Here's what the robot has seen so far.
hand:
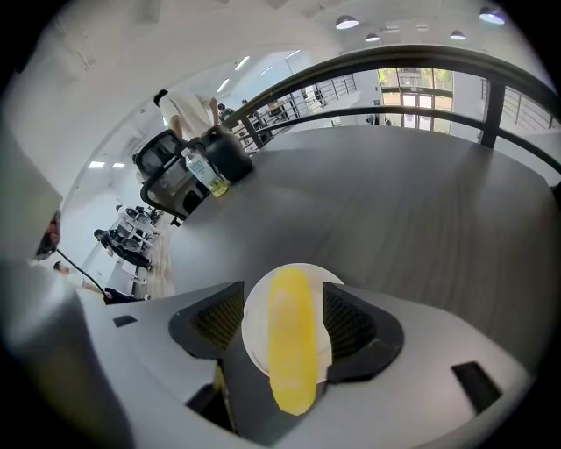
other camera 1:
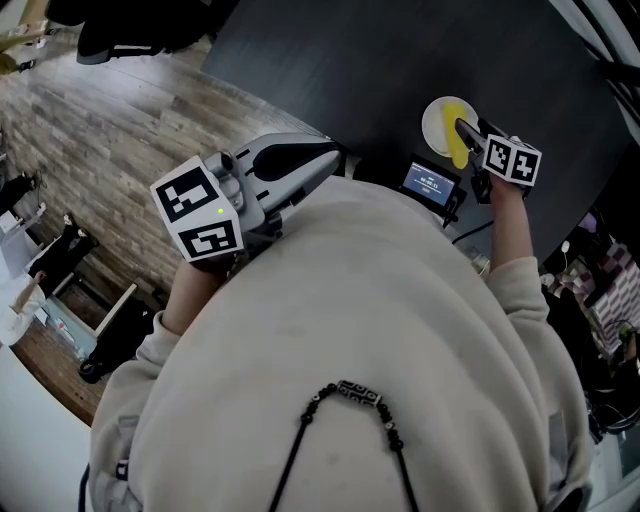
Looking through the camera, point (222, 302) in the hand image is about 50 millimeters away.
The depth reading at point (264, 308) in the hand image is 154 millimeters.
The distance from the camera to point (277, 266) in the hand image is 196 millimeters.
